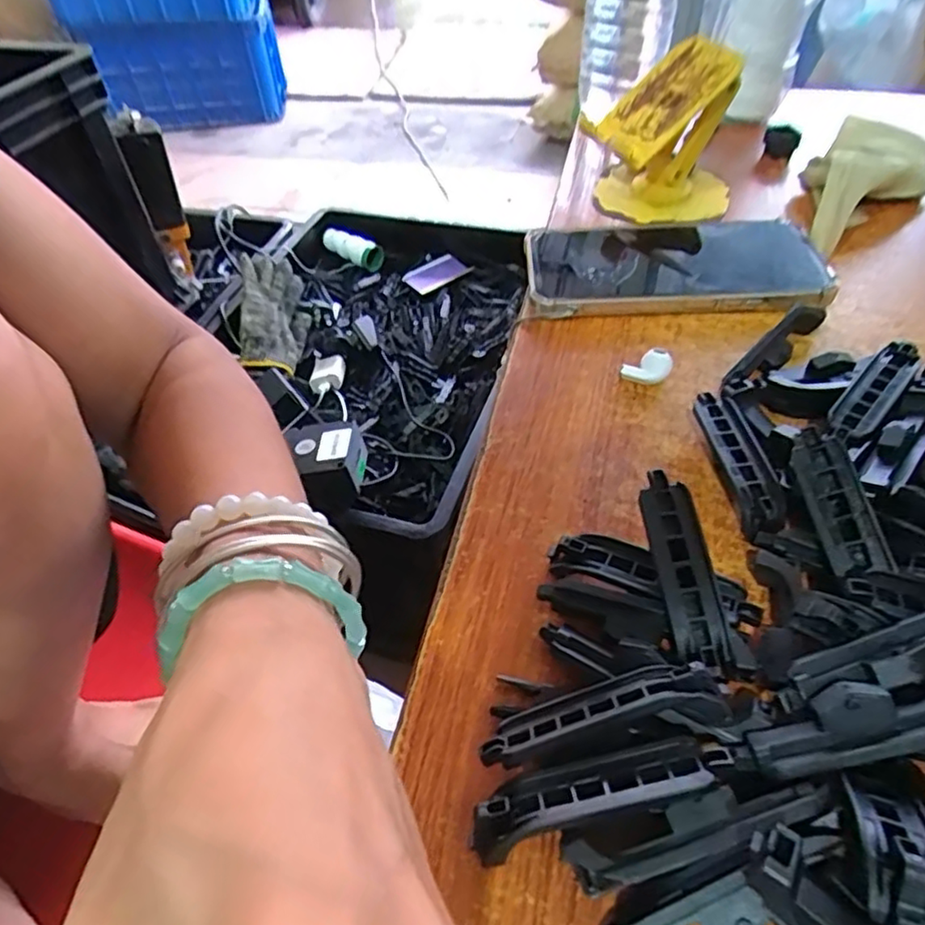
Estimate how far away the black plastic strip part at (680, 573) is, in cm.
22.3
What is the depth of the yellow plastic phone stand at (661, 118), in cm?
43.1
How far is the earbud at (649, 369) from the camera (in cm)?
32.3
